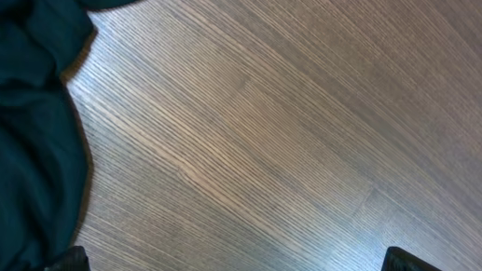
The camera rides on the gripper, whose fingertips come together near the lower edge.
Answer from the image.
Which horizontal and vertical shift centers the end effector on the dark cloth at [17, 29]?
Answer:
Move 14.0cm to the left and 6.1cm up to align with the dark cloth.
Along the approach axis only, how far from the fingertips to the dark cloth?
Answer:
Roughly 13.5cm.
